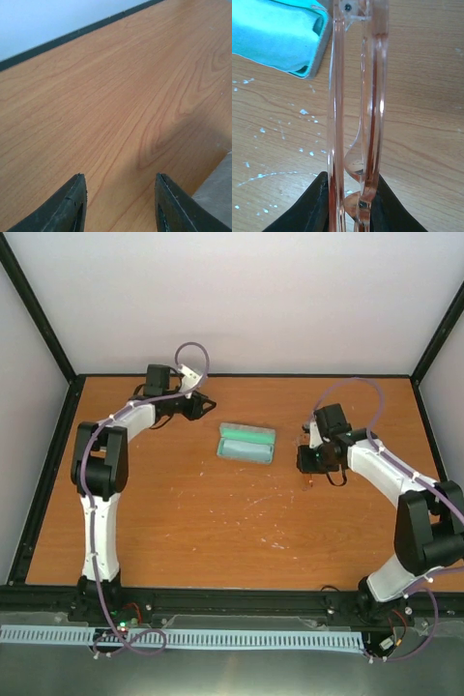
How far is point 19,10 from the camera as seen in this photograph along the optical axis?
0.235 m

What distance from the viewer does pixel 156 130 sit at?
234 millimetres

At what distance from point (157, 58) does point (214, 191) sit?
8.96 inches

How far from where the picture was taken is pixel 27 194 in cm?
16.5

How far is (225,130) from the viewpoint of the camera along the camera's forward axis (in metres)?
0.260

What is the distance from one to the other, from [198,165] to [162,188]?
163 mm

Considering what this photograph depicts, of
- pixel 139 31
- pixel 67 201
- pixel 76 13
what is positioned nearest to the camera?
pixel 67 201

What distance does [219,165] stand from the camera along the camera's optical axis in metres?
0.189

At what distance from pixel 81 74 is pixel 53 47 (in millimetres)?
71

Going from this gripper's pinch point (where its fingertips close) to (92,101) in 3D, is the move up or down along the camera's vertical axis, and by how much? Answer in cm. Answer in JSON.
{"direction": "up", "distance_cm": 5.3}

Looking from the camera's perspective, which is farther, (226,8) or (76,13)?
(226,8)

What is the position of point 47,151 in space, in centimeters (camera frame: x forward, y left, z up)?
(18.9, 6.8, -3.6)

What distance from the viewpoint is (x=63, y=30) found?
312mm

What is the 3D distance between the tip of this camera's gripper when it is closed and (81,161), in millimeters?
105

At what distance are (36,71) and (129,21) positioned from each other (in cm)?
21.5

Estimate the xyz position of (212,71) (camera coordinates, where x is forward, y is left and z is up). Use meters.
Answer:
(0.331, -0.171, 0.079)

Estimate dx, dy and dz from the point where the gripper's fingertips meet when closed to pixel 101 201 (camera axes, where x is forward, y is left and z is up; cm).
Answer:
(8.1, 1.6, -4.5)

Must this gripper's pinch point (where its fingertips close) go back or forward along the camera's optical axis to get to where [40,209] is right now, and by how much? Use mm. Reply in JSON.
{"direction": "back", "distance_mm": 36}

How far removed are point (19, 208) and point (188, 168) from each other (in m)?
0.174

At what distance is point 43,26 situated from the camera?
278mm

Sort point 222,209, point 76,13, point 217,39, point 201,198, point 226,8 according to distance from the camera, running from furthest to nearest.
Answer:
point 226,8 → point 217,39 → point 76,13 → point 201,198 → point 222,209

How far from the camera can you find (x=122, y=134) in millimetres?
221

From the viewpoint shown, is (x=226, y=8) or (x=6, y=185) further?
(x=226, y=8)

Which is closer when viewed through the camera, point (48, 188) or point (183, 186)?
point (48, 188)

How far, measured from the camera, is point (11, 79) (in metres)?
0.227

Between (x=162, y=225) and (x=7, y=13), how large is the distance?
0.271 metres

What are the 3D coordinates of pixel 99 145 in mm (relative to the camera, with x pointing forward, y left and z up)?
(206, 18, -32)
